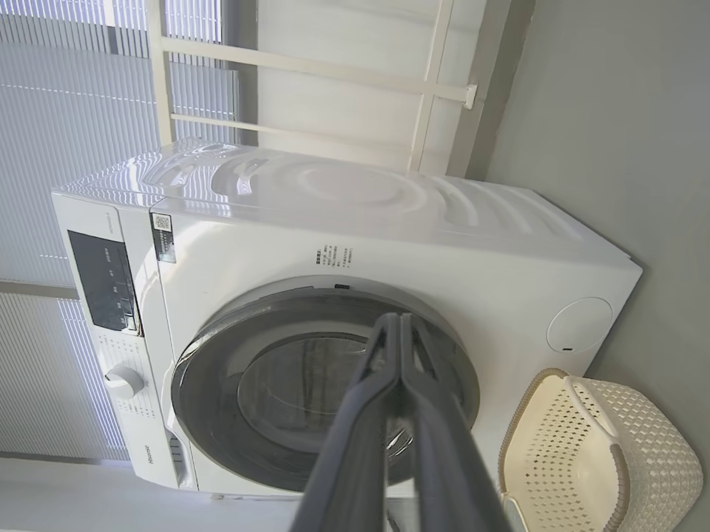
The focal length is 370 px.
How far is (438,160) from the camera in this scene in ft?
4.019

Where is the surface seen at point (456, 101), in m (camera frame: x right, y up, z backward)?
(0.319, 0.520, -1.111)

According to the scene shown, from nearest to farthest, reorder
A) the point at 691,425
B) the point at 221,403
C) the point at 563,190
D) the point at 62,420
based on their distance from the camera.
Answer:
the point at 691,425 → the point at 221,403 → the point at 563,190 → the point at 62,420

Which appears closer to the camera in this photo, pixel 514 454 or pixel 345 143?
pixel 514 454

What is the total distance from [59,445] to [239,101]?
1992mm

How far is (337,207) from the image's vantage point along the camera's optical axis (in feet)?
1.723

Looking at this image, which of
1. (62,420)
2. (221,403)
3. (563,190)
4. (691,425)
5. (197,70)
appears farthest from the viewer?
(62,420)

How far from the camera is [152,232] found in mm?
459

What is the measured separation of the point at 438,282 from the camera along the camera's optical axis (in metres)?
0.489

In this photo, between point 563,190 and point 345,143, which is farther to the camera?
point 345,143

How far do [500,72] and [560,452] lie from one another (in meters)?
0.967

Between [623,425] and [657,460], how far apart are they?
1.82 inches

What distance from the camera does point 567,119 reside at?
745 mm

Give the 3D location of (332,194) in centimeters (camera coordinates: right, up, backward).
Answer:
(-3.5, 11.2, -57.1)

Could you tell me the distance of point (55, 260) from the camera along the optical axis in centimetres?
137.8

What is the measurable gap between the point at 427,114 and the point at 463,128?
12.9 centimetres

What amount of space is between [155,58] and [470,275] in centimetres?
101.1

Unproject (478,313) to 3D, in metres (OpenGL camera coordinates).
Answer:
(0.179, -0.069, -0.515)

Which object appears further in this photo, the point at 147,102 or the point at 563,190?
the point at 147,102

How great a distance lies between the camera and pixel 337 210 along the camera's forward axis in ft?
1.706

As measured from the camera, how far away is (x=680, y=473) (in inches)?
14.36

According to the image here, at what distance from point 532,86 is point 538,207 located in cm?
45.9

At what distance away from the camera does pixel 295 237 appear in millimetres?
460
